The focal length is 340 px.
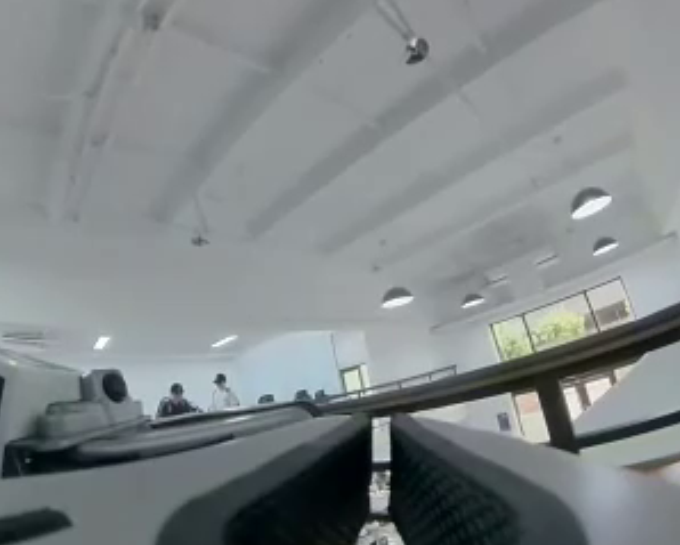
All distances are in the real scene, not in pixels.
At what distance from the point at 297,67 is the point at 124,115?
5.662ft

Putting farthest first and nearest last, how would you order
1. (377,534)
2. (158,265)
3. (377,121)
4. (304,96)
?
(377,534), (158,265), (377,121), (304,96)

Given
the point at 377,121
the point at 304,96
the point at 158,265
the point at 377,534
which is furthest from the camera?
the point at 377,534

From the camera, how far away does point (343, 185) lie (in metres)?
4.88

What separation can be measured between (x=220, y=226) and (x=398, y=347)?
12.897ft

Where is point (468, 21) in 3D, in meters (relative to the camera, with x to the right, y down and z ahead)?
(1.139, -2.313, 2.553)

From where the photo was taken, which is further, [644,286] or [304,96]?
[644,286]

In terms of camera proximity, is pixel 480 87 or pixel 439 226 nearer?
pixel 480 87

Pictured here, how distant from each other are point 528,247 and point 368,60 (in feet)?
17.24

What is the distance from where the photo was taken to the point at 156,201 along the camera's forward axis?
4303 mm

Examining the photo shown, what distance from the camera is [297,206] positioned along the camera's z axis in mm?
4937

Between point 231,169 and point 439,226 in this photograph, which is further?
point 439,226

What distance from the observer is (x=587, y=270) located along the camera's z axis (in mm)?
5716

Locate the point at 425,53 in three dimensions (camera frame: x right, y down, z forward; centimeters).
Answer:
(54.1, -145.4, 197.2)

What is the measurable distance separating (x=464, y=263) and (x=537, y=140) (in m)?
3.21

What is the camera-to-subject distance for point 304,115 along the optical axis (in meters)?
3.53

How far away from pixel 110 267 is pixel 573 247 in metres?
7.89

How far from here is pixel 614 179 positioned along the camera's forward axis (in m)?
5.03

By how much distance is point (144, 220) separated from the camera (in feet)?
15.11

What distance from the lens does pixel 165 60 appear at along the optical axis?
97.09 inches

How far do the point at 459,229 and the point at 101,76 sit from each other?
578.8 cm

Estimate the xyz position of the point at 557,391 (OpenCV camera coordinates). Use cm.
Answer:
(52.7, 30.2, 72.8)

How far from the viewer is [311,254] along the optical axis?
654.6 cm
